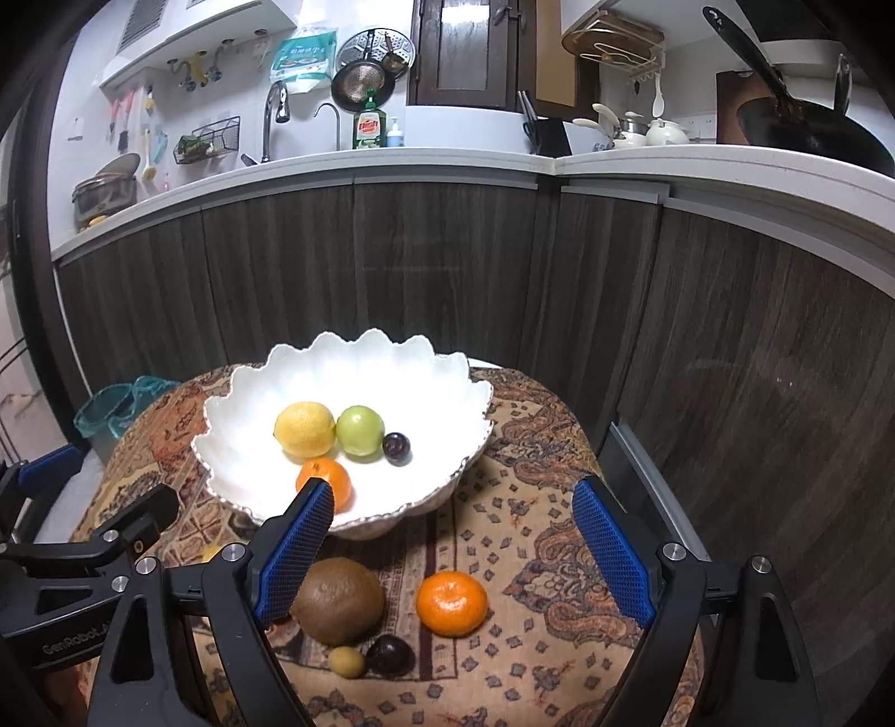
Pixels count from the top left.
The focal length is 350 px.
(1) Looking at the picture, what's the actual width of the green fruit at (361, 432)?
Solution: Maybe 46 millimetres.
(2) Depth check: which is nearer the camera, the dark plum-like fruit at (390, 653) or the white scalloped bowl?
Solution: the dark plum-like fruit
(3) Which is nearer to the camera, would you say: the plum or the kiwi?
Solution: The kiwi, it seems.
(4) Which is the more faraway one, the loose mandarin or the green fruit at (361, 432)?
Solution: That's the green fruit.
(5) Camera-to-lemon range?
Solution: Close to 286 millimetres.
